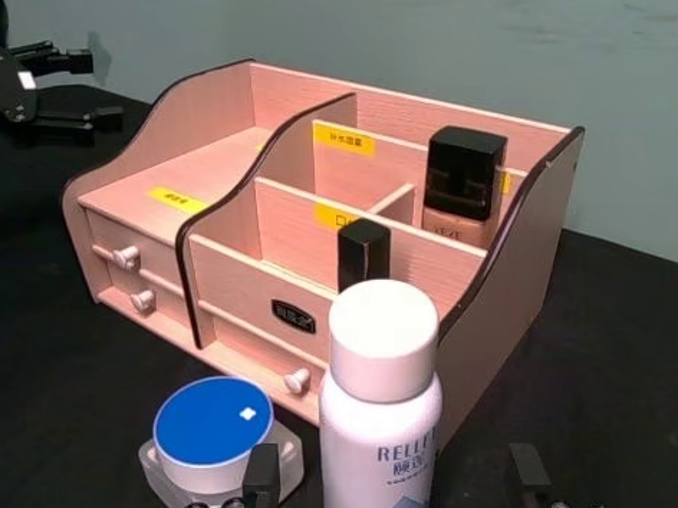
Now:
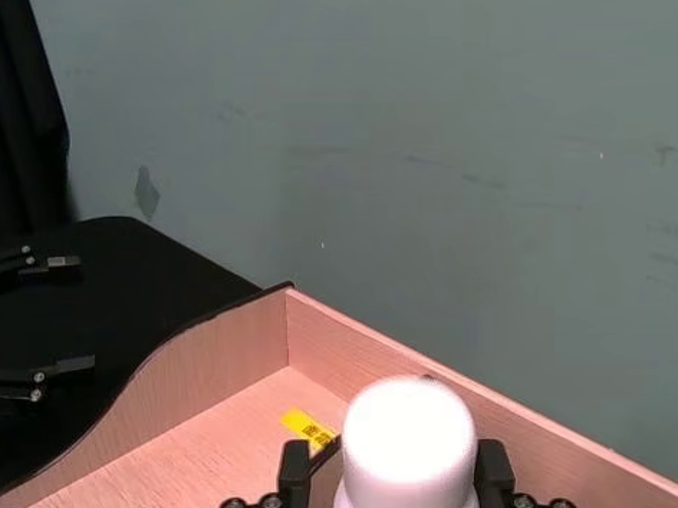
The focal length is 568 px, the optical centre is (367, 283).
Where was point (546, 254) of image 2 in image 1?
[433, 41]
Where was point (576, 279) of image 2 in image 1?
[454, 56]
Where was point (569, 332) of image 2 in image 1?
[453, 100]
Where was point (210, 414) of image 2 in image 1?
[207, 148]
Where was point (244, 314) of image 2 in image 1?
[224, 76]
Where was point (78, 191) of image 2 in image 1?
hidden
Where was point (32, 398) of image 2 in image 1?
[86, 127]
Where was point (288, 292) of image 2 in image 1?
[251, 64]
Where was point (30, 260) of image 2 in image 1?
[54, 50]
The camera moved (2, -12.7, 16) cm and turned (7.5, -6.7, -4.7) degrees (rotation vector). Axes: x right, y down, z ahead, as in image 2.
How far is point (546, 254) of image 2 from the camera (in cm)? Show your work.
Same point in image 1: (433, 41)
Lens distortion: small
With the camera's turn undone = (433, 41) rotated by (-7.5, 6.7, 4.7) degrees = (513, 129)
Shift in y = 129 - 254 = -125 px
Pixels from centre = 129 - 283 = -154 px
Depth = (focal length · move down - pixels from centre · move ahead) / shift = (568 · (-12.7) - (-154) · 16) / (-125) = (-7213.6 - (-2464)) / (-125) = -4749.6 / (-125) = 38.0 cm
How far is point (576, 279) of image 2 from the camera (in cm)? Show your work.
Same point in image 1: (454, 56)
Lens distortion: small
With the camera's turn undone = (454, 56) rotated by (-7.5, 6.7, 4.7) degrees = (534, 144)
Shift in y = 144 - 279 = -135 px
Pixels from centre = 144 - 283 = -139 px
Depth = (focal length · move down - pixels from centre · move ahead) / shift = (568 · (-12.7) - (-139) · 16) / (-135) = (-7213.6 - (-2224)) / (-135) = -4989.6 / (-135) = 37.0 cm
